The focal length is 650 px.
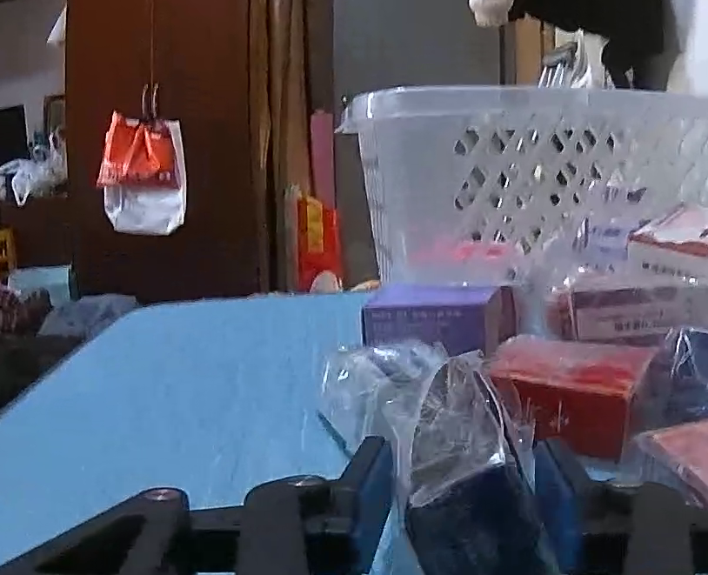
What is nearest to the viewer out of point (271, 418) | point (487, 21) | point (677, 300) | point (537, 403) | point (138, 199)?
point (537, 403)

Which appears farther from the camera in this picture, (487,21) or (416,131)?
(487,21)

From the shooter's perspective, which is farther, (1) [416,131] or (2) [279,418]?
(1) [416,131]

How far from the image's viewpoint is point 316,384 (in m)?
0.288

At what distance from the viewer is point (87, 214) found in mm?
2470

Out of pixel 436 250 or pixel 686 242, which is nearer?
pixel 686 242

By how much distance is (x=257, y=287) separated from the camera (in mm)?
2597

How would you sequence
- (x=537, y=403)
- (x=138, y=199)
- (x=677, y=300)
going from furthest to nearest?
(x=138, y=199)
(x=677, y=300)
(x=537, y=403)

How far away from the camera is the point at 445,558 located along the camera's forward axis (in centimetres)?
13.1

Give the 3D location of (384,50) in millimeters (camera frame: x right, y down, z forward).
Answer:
(112, -1045, 2727)

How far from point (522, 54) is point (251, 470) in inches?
111.21

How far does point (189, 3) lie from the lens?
7.669 ft

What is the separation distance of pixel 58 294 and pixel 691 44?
230.3 cm

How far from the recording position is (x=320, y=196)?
2844mm

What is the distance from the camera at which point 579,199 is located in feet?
1.076

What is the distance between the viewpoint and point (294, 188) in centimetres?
272.3

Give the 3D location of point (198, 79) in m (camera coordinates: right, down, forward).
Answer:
(-0.627, -0.806, 2.407)

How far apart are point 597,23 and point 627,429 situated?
137.4 cm

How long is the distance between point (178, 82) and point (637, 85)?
1.705 m

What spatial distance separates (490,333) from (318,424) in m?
0.078

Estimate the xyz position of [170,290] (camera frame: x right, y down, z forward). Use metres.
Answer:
(-0.744, 0.008, 2.541)

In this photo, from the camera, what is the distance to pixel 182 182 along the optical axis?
241.5 centimetres

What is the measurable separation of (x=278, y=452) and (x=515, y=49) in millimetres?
2906
